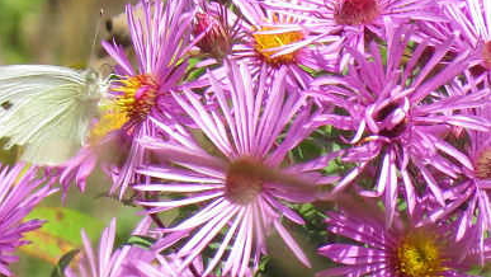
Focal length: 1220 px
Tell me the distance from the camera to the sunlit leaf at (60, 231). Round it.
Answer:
Roughly 11 inches
